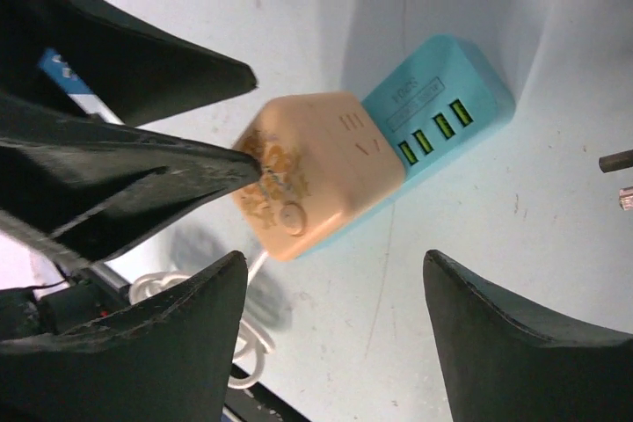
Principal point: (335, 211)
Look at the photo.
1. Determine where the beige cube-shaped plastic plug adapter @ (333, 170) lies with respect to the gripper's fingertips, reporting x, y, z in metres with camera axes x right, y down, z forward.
[0.000, -0.033, -0.003]
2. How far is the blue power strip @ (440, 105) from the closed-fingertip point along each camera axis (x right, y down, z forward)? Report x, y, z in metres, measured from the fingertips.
[0.048, -0.066, 0.021]
